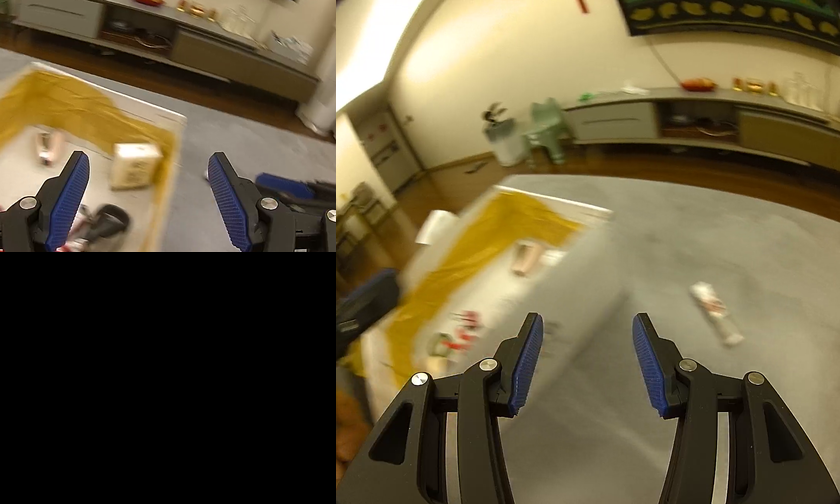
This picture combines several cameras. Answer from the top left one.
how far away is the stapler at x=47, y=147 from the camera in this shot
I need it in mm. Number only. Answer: 310
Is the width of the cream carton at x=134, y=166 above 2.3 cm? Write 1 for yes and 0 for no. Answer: 1
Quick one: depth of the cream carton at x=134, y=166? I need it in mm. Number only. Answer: 282
